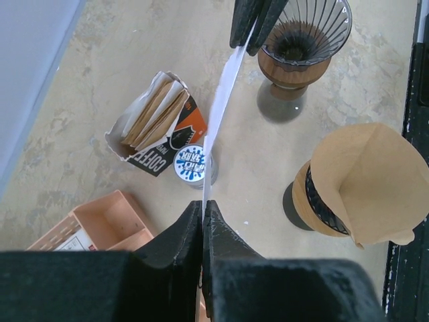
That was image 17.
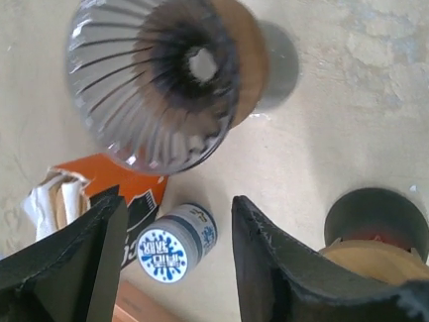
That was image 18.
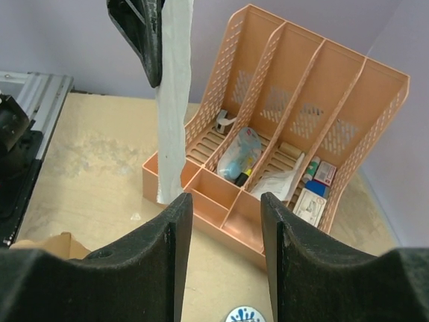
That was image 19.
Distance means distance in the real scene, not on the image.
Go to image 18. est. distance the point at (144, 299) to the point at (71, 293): 45.1 cm
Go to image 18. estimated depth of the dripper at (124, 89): 24.6 cm
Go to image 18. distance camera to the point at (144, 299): 50.5 cm
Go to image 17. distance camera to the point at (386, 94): 47.7 cm
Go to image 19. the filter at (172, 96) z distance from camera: 16.8 cm
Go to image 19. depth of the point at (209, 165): 55.7 cm
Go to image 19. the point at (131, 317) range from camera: 6.2 cm
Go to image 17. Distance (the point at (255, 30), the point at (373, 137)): 20.6 cm
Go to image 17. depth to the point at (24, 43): 51.7 cm
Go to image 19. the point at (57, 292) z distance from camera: 3.9 cm
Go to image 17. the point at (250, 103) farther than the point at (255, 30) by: 39.9 cm
